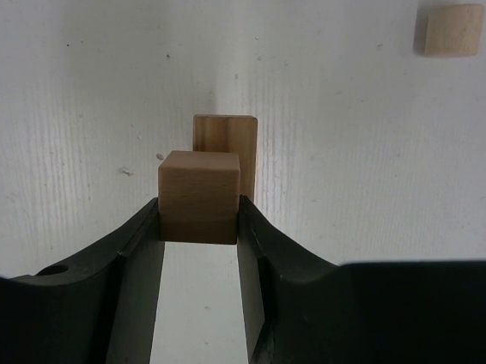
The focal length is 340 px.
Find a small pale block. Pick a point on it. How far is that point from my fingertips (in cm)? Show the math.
Where the fingertips would meet: pixel (201, 204), depth: about 14.9 cm
Small pale block: pixel (450, 29), depth: about 21.1 cm
Ahead = object depth - fingertip depth = 21.1 - 14.9 = 6.2 cm
Right of the fingertips: about 15.5 cm
Down from the fingertips: about -10.2 cm
Straight-line distance = sqrt(ahead^2 + right^2 + down^2) = sqrt(6.2^2 + 15.5^2 + (-10.2)^2) = 19.6 cm
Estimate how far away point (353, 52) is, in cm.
23.6
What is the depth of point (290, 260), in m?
0.079
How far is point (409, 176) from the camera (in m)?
0.257
